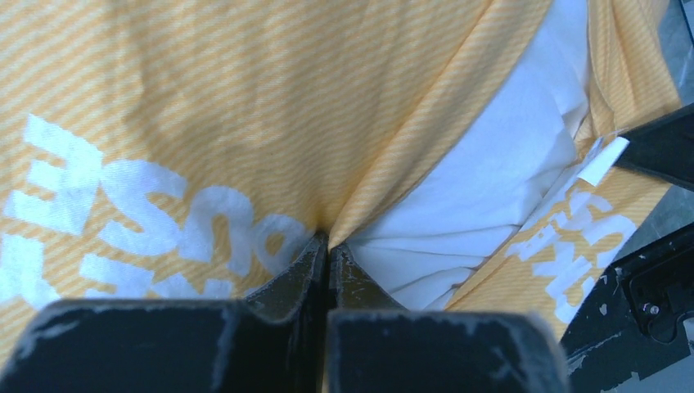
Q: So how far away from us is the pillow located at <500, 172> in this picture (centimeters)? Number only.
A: 14.8
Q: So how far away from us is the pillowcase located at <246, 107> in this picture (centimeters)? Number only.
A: 9.7
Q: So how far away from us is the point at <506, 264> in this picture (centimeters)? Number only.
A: 16.8
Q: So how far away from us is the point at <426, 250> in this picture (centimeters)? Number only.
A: 15.3
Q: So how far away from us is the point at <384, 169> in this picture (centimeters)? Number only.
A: 12.4
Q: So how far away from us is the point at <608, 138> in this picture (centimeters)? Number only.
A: 16.8
